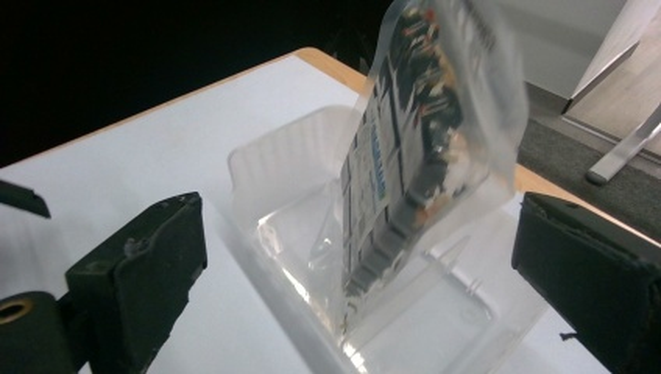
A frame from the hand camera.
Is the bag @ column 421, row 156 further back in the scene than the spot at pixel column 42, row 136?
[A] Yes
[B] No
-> [B]
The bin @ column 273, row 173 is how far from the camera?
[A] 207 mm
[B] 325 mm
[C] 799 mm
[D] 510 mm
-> [B]
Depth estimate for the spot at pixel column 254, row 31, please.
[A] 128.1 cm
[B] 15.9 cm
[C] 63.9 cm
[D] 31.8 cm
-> [A]
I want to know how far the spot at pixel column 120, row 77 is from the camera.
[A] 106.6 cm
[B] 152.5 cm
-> [A]
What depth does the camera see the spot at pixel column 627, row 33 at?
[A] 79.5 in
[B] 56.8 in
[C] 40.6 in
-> [B]
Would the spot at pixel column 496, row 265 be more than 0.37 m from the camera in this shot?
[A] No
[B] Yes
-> [A]
